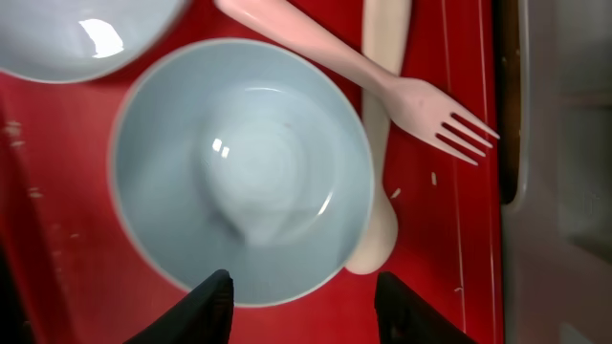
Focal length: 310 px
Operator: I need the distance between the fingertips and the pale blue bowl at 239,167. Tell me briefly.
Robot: My estimate: 4.0 inches.
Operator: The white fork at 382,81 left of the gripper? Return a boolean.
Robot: false
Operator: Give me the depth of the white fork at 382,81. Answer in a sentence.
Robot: Its depth is about 6.0 inches.
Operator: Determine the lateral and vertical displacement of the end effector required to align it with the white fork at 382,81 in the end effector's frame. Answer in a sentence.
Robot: Move 1.5 inches right and 1.9 inches up.
